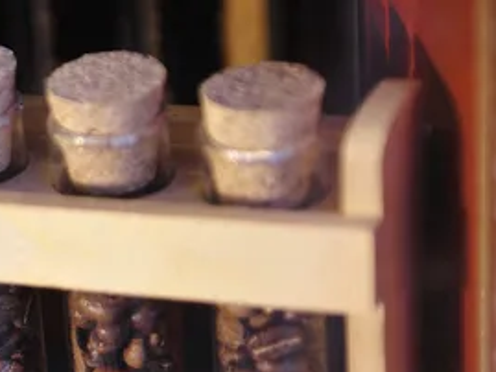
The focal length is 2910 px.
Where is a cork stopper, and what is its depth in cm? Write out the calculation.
Pixel: (262, 133)
Opposite edges: (260, 205), (264, 63)
Size in the image = √((264 − 260)² + (205 − 63)²) = 142 px
True size ≈ 3.0 cm
Depth = focal length × true size / size in the image = 2910 × 3.0 / 142 = 61.5 cm
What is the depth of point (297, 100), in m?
0.611
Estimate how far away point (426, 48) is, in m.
0.626
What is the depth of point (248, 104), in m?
0.612
